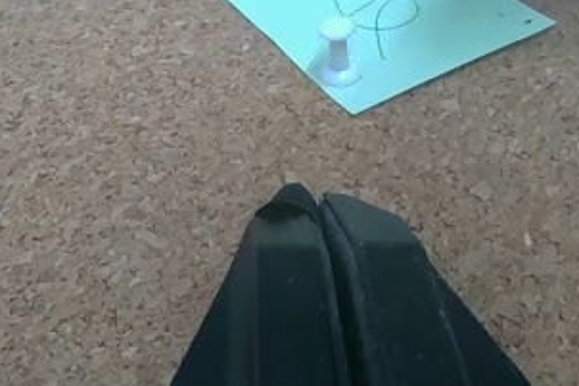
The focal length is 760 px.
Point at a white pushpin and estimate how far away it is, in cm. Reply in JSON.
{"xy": [338, 72], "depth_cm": 14.5}
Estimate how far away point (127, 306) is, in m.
0.107
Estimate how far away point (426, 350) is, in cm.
6.8
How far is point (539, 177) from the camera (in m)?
0.123
